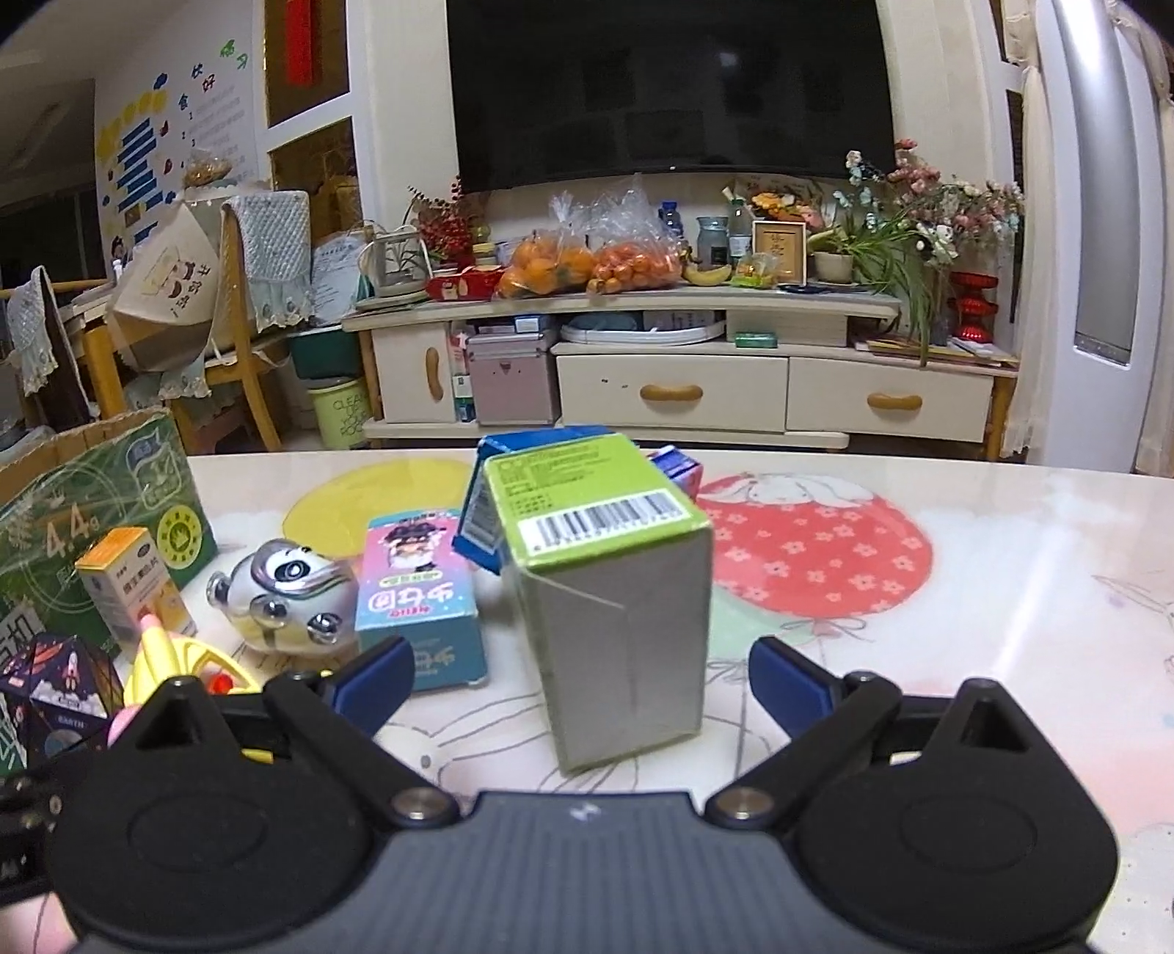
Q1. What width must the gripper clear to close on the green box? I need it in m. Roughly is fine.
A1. 0.05m

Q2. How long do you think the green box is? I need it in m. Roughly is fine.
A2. 0.10m

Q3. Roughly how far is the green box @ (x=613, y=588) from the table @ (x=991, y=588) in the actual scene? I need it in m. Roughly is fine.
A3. 0.20m

